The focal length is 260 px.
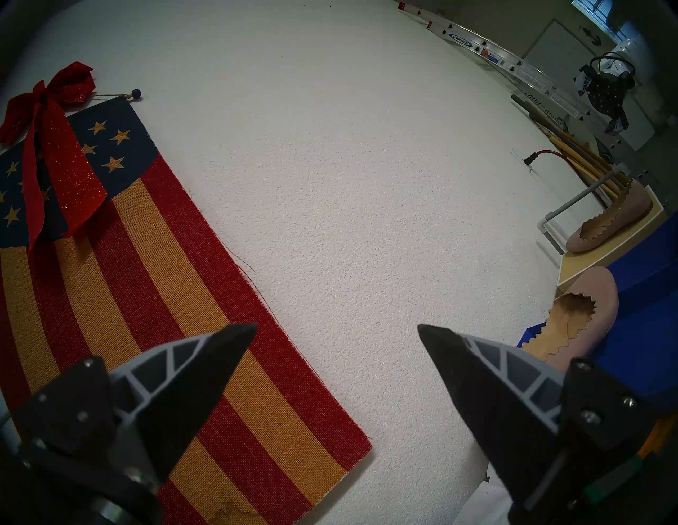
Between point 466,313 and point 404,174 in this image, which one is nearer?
point 466,313

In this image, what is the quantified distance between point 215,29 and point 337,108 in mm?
501

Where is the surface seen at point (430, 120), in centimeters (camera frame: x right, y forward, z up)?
(30.0, 78.4, 45.2)

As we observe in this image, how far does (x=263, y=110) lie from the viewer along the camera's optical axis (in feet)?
1.72

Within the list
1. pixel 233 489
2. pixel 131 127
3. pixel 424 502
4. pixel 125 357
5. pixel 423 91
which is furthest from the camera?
pixel 423 91

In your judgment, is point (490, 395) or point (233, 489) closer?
point (490, 395)

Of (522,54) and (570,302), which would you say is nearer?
(570,302)

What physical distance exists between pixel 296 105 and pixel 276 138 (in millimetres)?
148

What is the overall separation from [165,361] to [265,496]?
268 millimetres

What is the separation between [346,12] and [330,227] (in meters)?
1.50

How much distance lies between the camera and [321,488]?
0.24 meters

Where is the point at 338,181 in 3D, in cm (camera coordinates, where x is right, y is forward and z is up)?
(0.3, 49.7, 15.6)

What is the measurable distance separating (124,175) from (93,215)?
81 millimetres

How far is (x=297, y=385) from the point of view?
294mm

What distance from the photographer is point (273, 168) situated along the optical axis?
17.88 inches

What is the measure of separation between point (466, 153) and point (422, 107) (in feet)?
0.73

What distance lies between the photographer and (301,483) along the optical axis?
0.799 ft

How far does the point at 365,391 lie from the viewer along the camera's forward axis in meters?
0.33

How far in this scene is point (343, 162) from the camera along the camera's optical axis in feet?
1.74

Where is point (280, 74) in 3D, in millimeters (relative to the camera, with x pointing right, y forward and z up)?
(-148, 618, 487)

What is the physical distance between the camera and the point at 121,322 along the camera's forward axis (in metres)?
0.26

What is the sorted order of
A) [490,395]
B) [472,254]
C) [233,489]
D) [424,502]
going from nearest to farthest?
[490,395]
[233,489]
[424,502]
[472,254]

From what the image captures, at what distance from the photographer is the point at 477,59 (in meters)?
1.74
